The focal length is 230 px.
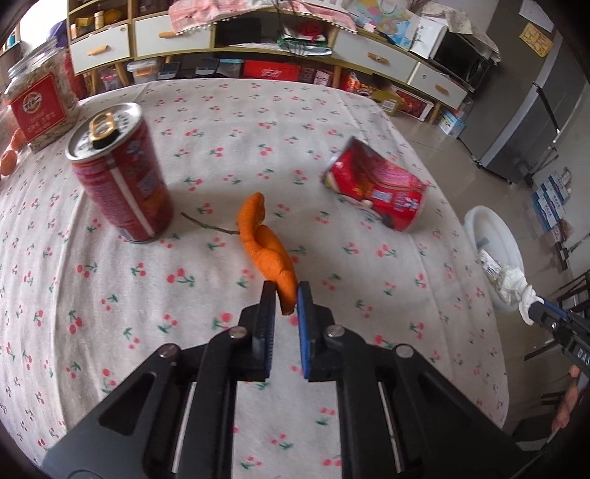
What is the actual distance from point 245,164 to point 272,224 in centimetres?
6.4

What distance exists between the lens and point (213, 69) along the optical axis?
759mm

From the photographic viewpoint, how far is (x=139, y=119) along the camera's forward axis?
0.281 ft

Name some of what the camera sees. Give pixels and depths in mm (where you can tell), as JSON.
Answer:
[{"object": "thin twig", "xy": [210, 226], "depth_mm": 156}, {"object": "cherry-print tablecloth", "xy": [184, 265], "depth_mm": 138}, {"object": "crushed red can", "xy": [376, 184], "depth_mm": 168}, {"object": "upright red can", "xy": [122, 173], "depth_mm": 88}, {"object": "red label", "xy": [39, 100]}, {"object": "orange peel", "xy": [267, 245], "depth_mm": 132}]

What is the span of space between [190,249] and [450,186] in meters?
1.107

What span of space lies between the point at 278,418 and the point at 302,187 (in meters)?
0.173

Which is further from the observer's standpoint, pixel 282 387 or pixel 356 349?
pixel 282 387

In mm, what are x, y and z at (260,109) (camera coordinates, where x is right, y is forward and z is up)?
(-30, 243, 147)

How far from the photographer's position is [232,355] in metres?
0.067

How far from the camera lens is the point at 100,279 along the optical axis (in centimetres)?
11.7

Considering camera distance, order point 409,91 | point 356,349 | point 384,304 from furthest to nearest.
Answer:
1. point 409,91
2. point 384,304
3. point 356,349

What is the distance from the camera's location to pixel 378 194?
162 mm

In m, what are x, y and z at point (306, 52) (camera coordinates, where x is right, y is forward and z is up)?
(0.094, 0.761, 0.784)

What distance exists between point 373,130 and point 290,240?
21.4 cm

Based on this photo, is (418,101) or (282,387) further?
(418,101)

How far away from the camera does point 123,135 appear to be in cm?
7.9

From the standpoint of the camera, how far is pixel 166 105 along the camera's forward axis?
222 mm

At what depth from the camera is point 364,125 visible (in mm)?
269
